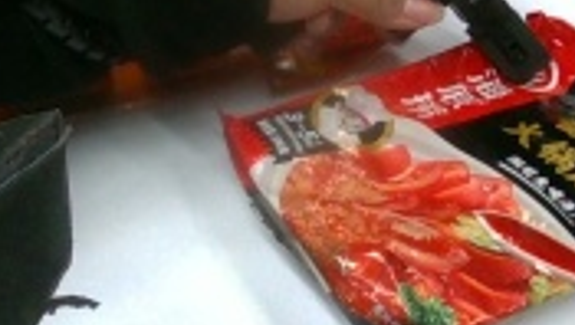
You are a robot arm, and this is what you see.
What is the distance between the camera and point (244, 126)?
313 mm
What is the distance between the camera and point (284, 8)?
312 mm
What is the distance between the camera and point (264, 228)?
318 mm
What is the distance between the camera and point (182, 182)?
341 mm
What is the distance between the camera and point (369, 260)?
259 mm
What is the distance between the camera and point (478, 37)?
330 mm
